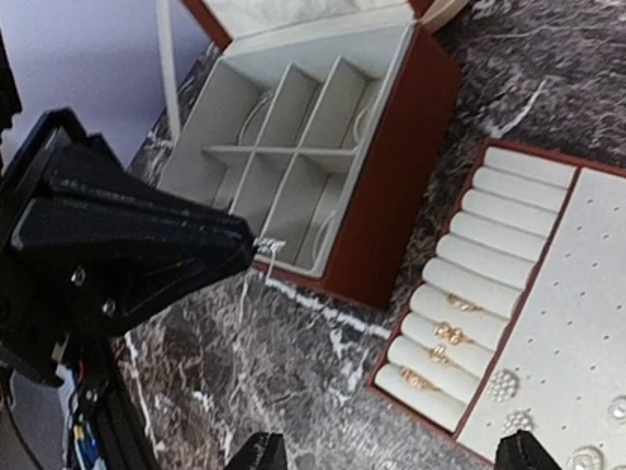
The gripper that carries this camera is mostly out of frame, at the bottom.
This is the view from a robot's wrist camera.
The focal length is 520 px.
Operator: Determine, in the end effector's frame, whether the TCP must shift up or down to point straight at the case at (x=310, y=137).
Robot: For pointing at the case at (x=310, y=137), the required vertical shift in the gripper's own frame is down.
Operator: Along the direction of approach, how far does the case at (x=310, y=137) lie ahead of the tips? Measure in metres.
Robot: The fingertips would draw level with the case at (x=310, y=137) after a forward move of 0.283 metres.
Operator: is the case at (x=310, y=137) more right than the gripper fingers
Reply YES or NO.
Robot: NO
